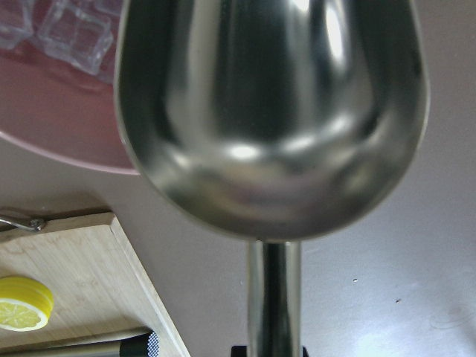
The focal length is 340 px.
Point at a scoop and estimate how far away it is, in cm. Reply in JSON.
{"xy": [271, 115], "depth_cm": 12.4}
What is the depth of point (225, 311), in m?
0.41
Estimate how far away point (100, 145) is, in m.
0.16
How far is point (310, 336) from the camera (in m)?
0.45
